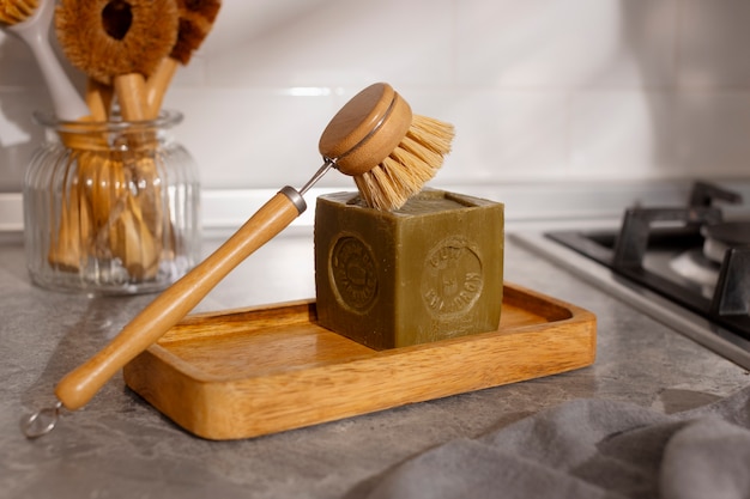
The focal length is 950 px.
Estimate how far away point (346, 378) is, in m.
0.611
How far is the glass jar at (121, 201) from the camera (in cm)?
85.2
